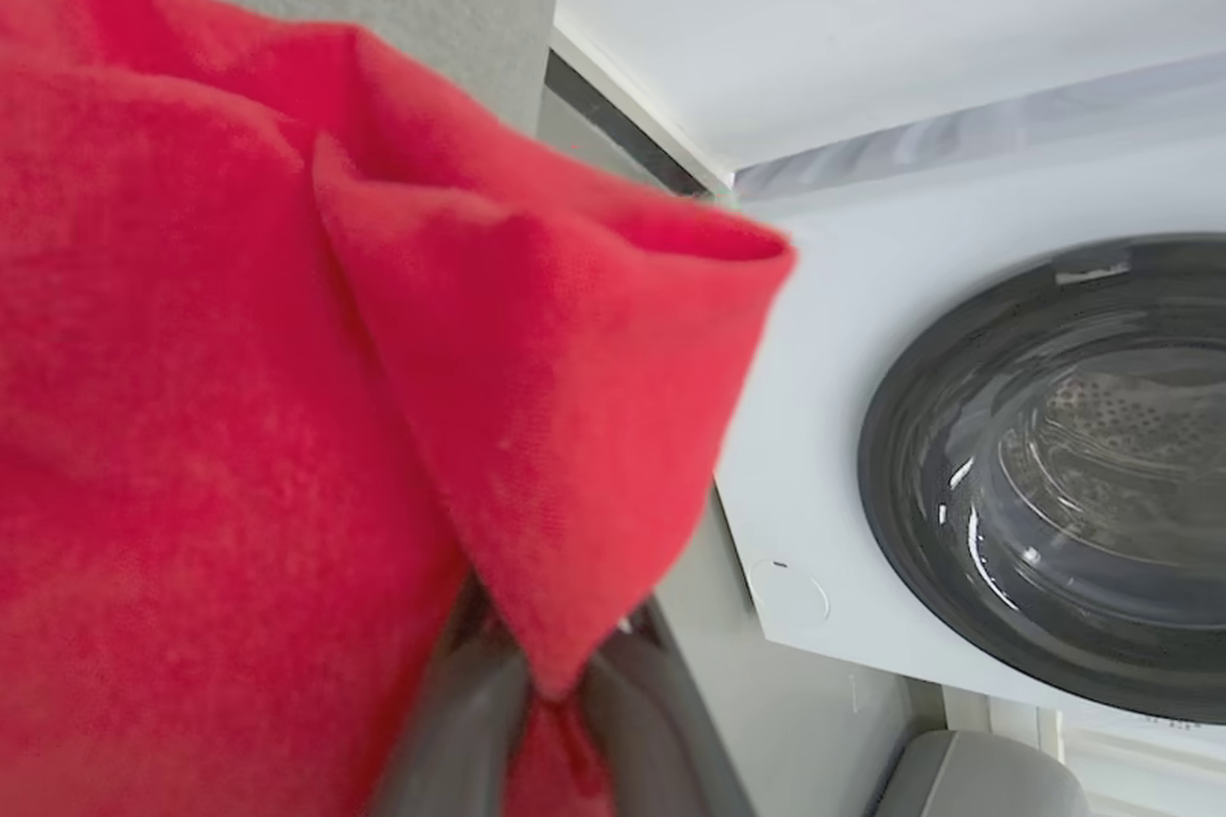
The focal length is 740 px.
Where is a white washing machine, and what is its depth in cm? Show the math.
Position in the image: (1116, 479)
Edge pixels: (1117, 78), (1117, 719)
Apparent size = 719 - 78 = 641 px
True size: about 53.8 cm
Depth = focal length * true size / apparent size = 740 * 53.8 / 641 = 62.1 cm
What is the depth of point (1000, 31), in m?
0.564
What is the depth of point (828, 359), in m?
0.683
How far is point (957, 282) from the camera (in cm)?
59.3
